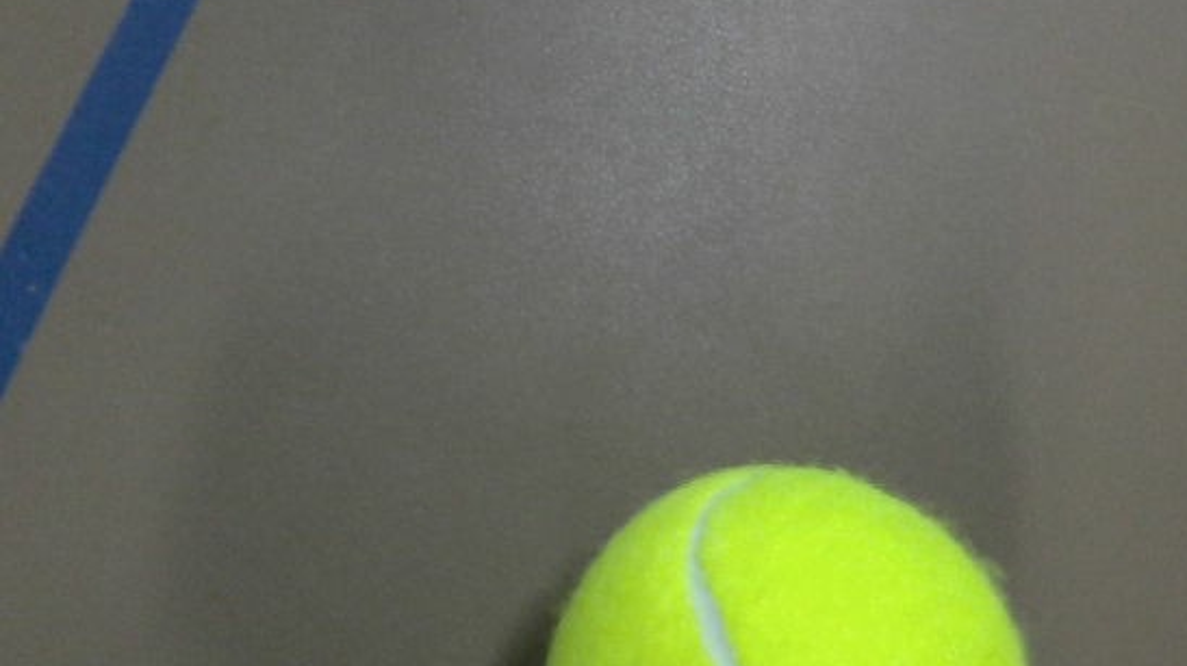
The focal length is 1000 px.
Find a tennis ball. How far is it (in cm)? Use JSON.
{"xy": [773, 599], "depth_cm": 12.1}
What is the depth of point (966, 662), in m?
0.122
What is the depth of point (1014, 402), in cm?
19.7
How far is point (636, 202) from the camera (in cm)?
18.9
